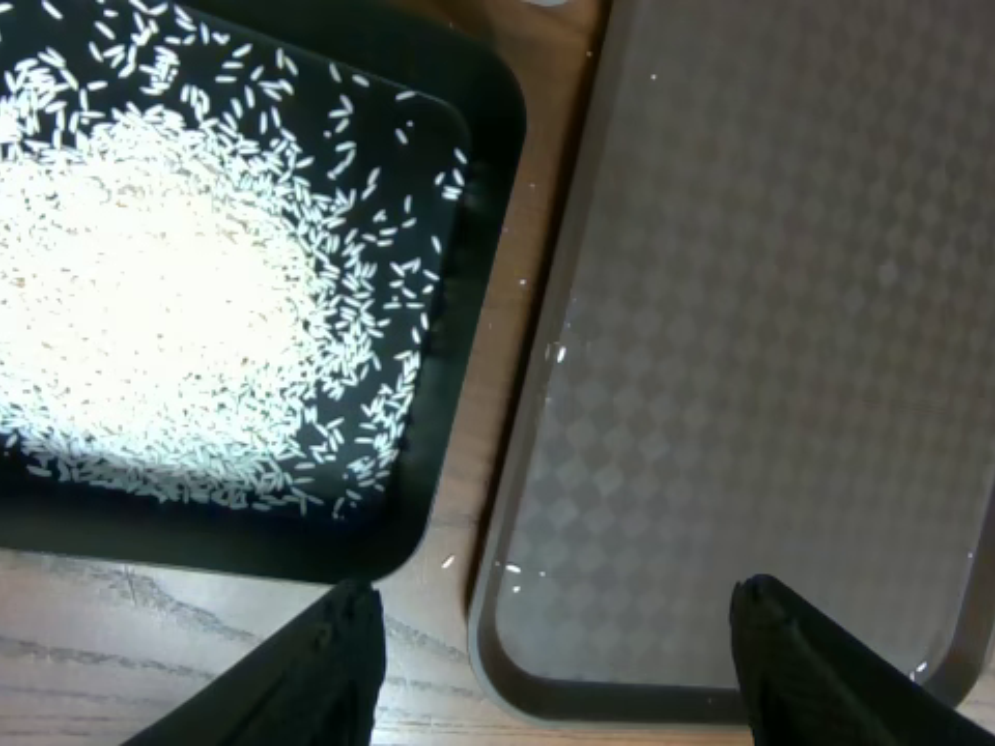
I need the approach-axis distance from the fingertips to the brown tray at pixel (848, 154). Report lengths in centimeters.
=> about 25.9cm
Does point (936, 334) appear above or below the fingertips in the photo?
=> above
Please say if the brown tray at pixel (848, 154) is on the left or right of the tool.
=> right
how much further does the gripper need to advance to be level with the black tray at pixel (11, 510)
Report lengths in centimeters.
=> about 9.9cm
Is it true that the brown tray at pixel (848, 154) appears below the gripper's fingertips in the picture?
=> no
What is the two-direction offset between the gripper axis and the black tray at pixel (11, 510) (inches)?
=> 6.7in left / 2.3in down
